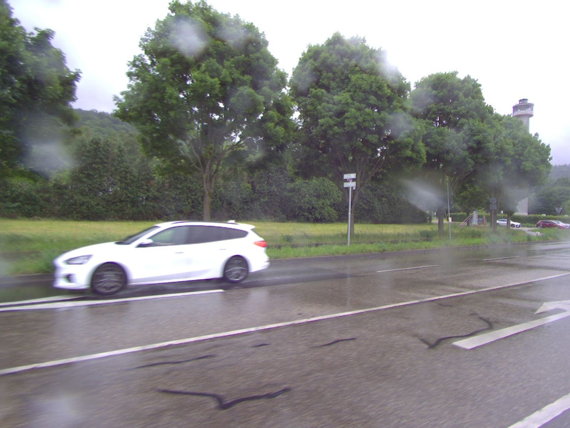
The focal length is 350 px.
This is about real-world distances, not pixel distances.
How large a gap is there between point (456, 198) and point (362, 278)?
5811 centimetres

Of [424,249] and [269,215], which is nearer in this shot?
[424,249]

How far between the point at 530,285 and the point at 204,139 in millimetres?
13979

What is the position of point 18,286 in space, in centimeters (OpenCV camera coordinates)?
(-677, 176, 929)

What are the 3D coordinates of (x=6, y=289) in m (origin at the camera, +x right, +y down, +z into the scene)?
(-6.90, 1.81, 9.12)

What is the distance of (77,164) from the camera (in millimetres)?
40893

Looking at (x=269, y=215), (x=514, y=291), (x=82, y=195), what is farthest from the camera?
(x=269, y=215)

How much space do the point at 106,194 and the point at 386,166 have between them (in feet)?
110

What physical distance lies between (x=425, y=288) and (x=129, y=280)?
20.6 feet

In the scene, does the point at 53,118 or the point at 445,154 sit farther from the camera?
the point at 445,154

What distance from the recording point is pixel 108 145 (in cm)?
4339

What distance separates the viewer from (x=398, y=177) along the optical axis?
2751 cm

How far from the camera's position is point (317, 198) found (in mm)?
55157

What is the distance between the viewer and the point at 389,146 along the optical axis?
2308 centimetres

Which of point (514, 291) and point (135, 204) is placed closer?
point (514, 291)

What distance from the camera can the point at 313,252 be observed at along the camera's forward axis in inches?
533

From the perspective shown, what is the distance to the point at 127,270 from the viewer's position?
7.43 metres

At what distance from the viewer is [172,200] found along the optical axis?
45.6 m

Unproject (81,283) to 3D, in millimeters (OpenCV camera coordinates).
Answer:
(-5534, 1822, 9890)

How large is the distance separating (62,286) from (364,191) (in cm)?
5723

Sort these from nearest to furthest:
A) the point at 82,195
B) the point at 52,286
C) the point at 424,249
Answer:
the point at 52,286
the point at 424,249
the point at 82,195

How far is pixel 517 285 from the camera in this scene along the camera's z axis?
784 cm

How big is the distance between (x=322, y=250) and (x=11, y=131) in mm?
13710
